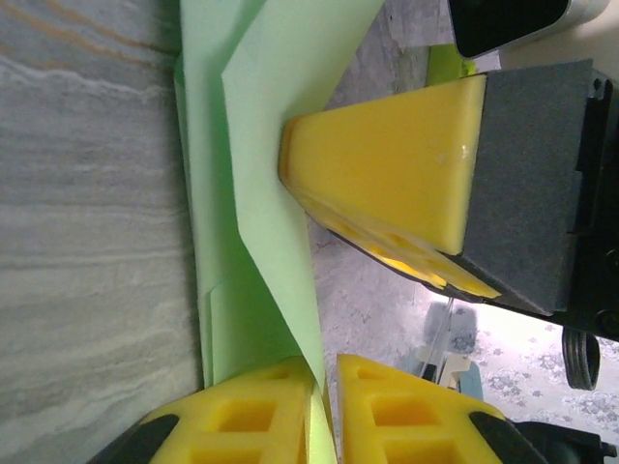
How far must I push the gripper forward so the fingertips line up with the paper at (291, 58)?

2 centimetres

